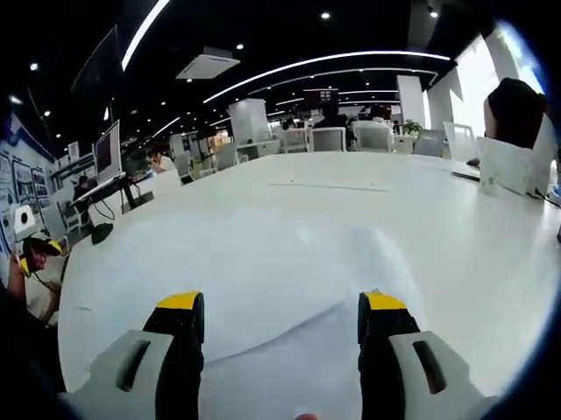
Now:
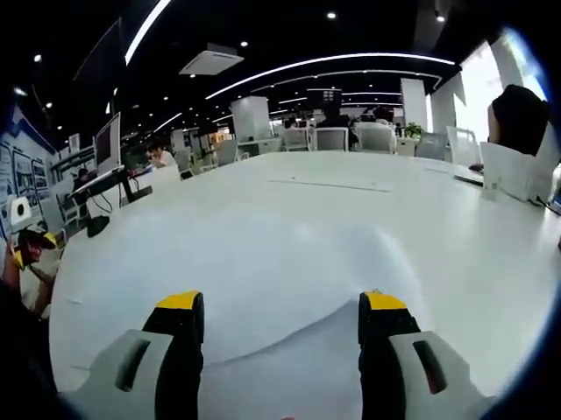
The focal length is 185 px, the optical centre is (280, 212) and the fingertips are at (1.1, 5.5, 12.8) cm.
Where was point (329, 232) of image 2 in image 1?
[330, 231]
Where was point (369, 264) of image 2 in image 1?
[367, 262]
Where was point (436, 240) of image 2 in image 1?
[432, 236]
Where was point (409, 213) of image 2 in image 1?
[406, 210]
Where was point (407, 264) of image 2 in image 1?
[403, 261]
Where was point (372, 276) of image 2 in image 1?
[369, 274]
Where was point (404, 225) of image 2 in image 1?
[401, 222]
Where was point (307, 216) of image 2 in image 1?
[305, 218]
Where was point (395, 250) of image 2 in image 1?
[392, 248]
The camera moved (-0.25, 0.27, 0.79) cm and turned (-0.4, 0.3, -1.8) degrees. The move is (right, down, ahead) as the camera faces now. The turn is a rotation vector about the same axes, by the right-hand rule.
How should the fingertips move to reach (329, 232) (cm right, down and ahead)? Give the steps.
Match in image 1: (330, 231)
Lens distortion: small
Corrected for the turn = (330, 231) rotated by (0.4, -0.3, 1.8) degrees = (328, 231)
Disparity in x = 328 - 329 = -1 px, too small to triangulate
Estimated depth ≈ 22.0 cm
Right of the camera = (x - centre x) × depth / focal length = (329 - 280) × 22.0 / 185 = 5.8 cm
Down from the camera = (y - centre y) × depth / focal length = (232 - 212) × 22.0 / 185 = 2.4 cm
From the fingertips = (right, down, depth) - fingertips = (5.8, 2.4, 22.0) - (1.1, 5.5, 12.8) = (4.7, -3.1, 9.2) cm
Is that point where the fingertips would close? no
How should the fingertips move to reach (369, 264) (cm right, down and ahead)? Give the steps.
Match in image 1: (367, 262)
Lens distortion: too large to triangulate
Estimated depth ≈ 15.6 cm
Right of the camera ≈ 8.4 cm
Down from the camera ≈ 5.0 cm
From the fingertips = (right, down, depth) - fingertips = (8.4, 5.0, 15.6) - (1.1, 5.5, 12.8) = (7.3, -0.5, 2.8) cm
Is that point where the fingertips would close? no
